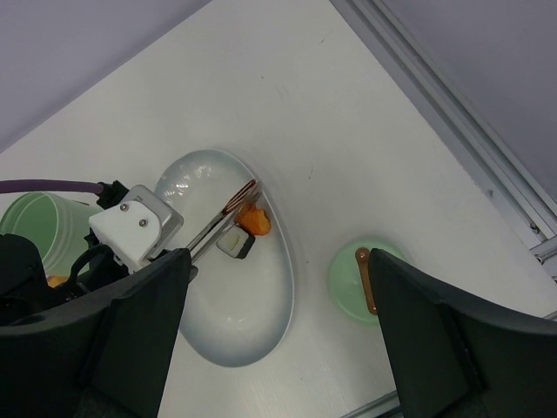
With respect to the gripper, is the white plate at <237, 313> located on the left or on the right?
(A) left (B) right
(A)
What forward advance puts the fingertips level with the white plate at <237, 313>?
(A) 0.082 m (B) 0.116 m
(B)
